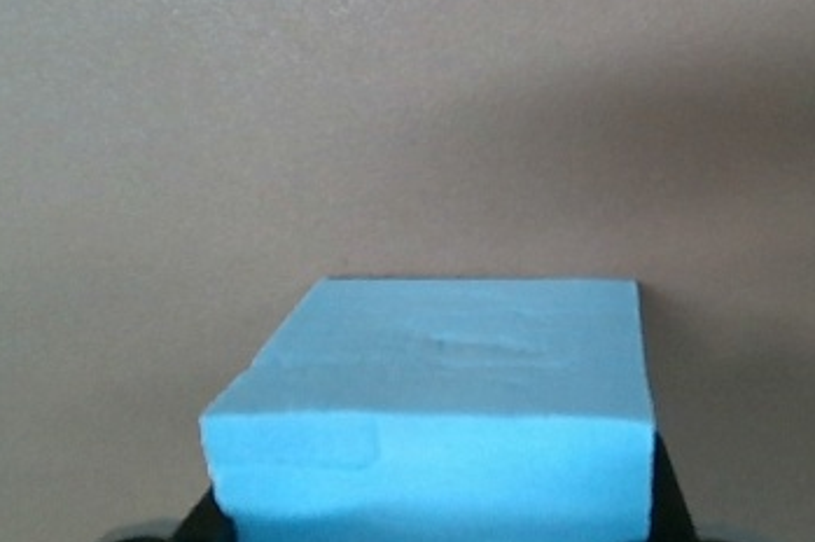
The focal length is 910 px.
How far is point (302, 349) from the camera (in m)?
0.142
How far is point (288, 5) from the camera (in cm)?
17.1
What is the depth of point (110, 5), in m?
0.174
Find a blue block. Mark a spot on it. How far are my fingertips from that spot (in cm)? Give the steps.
Where the fingertips would meet: at (462, 475), depth ≈ 16.4 cm
Blue block: at (430, 447), depth ≈ 12.0 cm
Forward = object depth − fingertip depth = 12.0 − 16.4 = -4.4 cm
Right of the fingertips ≈ -0.1 cm
Down from the fingertips ≈ -2.0 cm
Straight-line distance = √(forward² + right² + down²) = √((-4.4)² + (-0.1)² + (-2.0)²) = 4.8 cm
